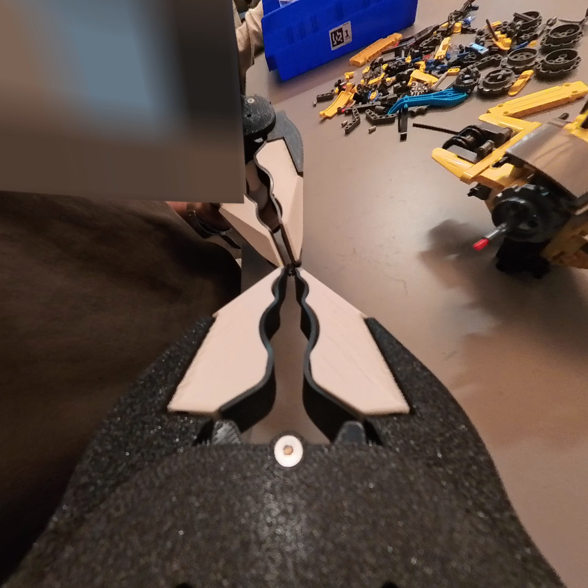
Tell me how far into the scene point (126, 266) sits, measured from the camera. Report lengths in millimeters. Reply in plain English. The camera depth at point (126, 266) is 236 mm.
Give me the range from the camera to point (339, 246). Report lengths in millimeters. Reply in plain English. The estimated depth of point (339, 246) from the camera is 290 mm.
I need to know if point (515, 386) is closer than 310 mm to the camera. yes
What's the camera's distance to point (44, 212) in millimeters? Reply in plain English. Point (44, 212) is at a depth of 196 mm.
